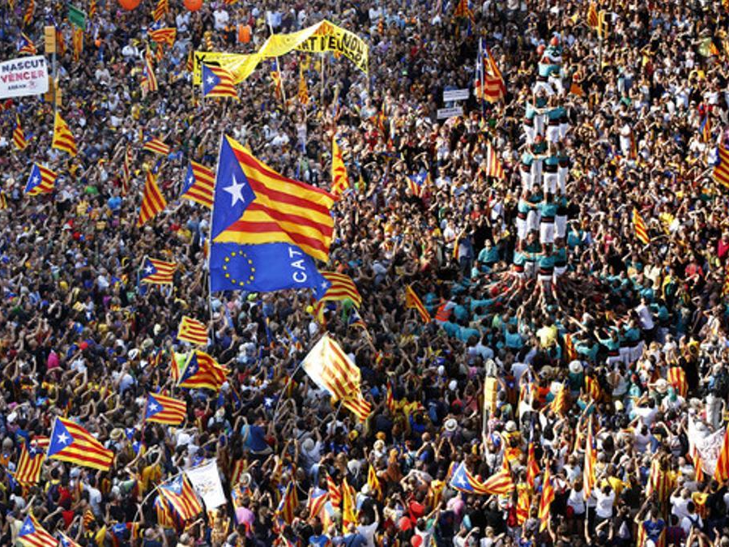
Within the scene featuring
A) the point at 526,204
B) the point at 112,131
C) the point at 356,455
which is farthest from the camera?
the point at 112,131

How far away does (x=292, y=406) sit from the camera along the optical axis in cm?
3201

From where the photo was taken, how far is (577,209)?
38746mm

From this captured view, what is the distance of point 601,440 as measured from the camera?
27868 millimetres

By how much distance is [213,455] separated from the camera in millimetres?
30656

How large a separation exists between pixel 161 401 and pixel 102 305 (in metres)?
7.90

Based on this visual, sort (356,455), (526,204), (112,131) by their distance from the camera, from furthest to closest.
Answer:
(112,131) > (526,204) > (356,455)

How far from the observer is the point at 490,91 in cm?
4486

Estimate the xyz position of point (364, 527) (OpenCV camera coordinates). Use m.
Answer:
(-0.01, 3.17, 26.74)

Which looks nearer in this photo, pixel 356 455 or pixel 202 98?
pixel 356 455

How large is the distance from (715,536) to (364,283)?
40.7 ft

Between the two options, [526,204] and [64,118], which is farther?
[64,118]

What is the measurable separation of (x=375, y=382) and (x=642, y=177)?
9.01m

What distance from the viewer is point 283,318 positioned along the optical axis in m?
35.9

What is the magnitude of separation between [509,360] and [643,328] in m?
2.68

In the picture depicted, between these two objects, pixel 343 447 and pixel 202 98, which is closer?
pixel 343 447

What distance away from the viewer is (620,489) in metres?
26.8

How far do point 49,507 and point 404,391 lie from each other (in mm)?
5762

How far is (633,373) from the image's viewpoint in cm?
3227

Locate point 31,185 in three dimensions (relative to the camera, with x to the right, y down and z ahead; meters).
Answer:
(-6.81, -1.80, 43.76)

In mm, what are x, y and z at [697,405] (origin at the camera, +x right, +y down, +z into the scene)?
(4639, 1838, 29636)

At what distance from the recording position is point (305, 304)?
36119 millimetres

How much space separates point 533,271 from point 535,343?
2389mm
